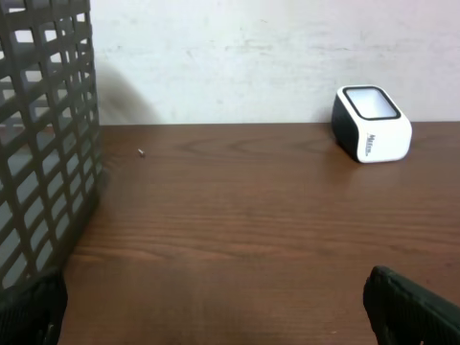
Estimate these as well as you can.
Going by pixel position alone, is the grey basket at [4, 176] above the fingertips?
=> yes
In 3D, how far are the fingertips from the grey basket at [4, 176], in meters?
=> 0.156
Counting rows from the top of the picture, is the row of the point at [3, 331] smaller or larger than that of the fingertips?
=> larger
